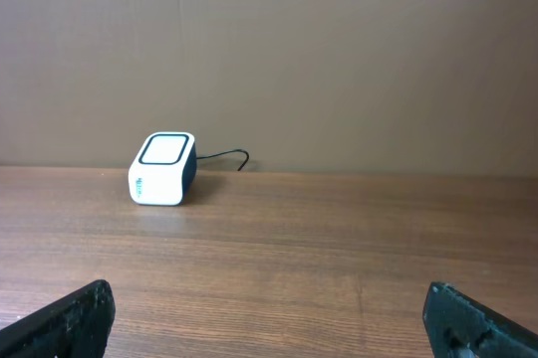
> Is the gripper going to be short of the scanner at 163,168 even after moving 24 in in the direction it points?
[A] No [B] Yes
A
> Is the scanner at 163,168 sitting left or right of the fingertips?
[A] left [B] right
A
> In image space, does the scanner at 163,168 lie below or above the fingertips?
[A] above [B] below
A
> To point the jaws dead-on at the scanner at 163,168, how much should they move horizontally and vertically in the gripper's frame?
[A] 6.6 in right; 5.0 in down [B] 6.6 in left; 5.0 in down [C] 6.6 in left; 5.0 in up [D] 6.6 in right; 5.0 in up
B
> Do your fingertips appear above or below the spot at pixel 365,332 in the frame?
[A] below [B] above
B
